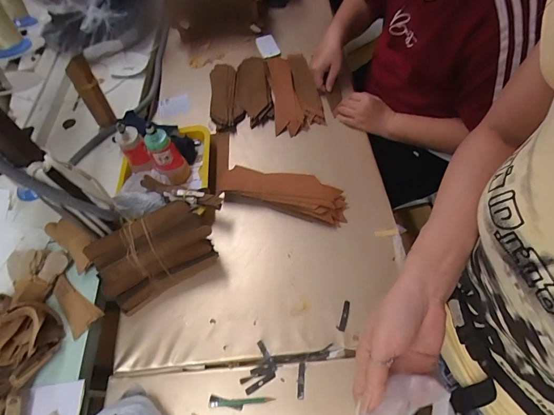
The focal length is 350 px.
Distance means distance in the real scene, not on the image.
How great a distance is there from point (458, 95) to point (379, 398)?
61.1cm

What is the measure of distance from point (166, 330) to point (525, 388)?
517 millimetres

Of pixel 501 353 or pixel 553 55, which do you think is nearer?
pixel 553 55

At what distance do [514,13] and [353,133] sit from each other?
1.157ft

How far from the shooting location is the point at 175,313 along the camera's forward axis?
630 mm

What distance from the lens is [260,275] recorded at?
0.646 meters

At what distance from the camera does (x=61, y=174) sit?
503 millimetres

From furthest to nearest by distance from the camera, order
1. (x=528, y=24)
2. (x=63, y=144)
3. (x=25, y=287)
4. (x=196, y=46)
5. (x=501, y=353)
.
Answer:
(x=196, y=46)
(x=63, y=144)
(x=25, y=287)
(x=528, y=24)
(x=501, y=353)

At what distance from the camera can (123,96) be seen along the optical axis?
3.061ft

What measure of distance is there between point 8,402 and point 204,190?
440mm

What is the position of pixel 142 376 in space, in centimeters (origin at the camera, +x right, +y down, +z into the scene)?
(-22.0, 27.8, 57.4)

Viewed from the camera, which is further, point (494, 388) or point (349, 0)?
point (349, 0)

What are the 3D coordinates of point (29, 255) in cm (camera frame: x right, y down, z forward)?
(-45.3, 8.8, 64.2)

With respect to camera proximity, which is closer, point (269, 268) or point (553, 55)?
point (553, 55)

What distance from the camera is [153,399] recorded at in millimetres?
553

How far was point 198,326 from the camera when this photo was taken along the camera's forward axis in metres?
0.612

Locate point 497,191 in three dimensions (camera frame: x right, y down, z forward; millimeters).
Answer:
(161, -12, 255)

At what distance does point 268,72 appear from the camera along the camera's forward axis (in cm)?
91.9

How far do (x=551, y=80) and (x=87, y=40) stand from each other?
42.58 inches

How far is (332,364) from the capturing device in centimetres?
56.4

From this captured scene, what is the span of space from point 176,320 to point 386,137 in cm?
60.0

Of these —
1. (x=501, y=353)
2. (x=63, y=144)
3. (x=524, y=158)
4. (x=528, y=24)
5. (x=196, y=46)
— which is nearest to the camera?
(x=524, y=158)

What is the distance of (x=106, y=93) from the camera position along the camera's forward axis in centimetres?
92.5
